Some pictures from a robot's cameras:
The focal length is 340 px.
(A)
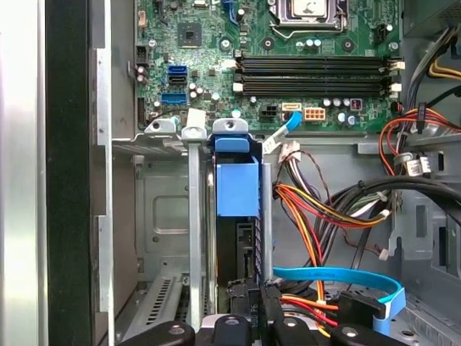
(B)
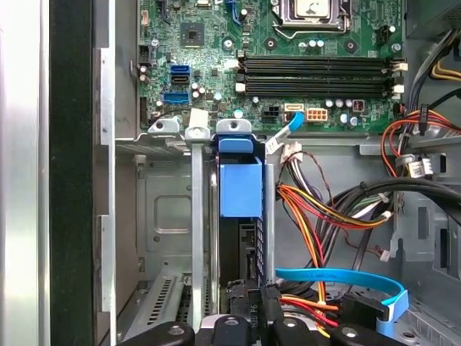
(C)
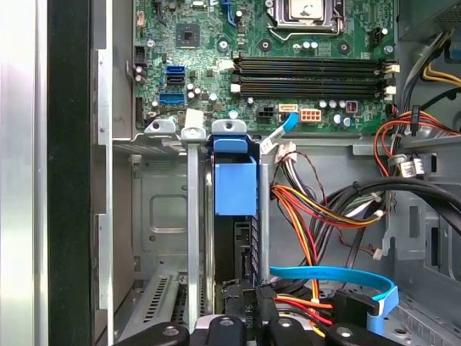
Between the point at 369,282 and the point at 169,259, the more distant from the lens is the point at 169,259.
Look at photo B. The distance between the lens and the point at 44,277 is 319 mm.
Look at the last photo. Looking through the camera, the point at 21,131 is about 316 mm away.
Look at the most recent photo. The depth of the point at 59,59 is 149 mm.
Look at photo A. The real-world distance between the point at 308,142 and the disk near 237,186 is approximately 175 mm.
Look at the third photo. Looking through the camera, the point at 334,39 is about 319 mm away.
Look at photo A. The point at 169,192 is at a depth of 320 mm.
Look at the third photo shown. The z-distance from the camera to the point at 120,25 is 270 mm.
